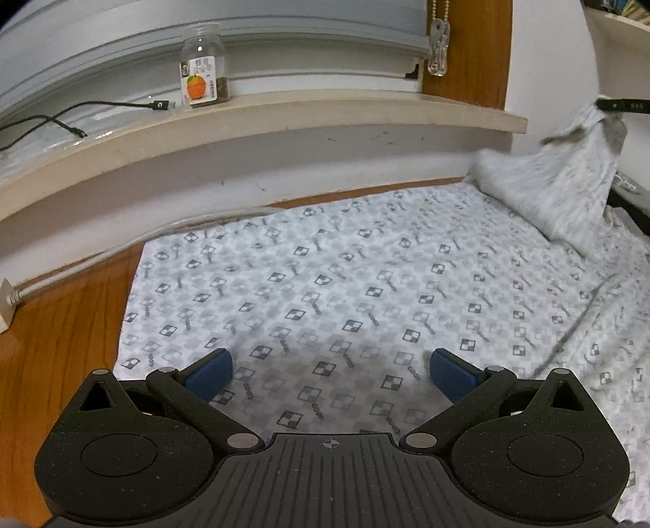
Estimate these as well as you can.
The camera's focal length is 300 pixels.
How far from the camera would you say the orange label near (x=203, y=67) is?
From where the picture was taken, the orange label near (x=203, y=67) is about 8.3 inches away.
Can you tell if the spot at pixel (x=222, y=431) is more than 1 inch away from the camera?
Yep
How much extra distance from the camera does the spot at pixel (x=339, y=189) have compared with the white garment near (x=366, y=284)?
The camera's distance to the spot at pixel (x=339, y=189) is greater than its distance to the white garment near (x=366, y=284) by 5.3 inches.
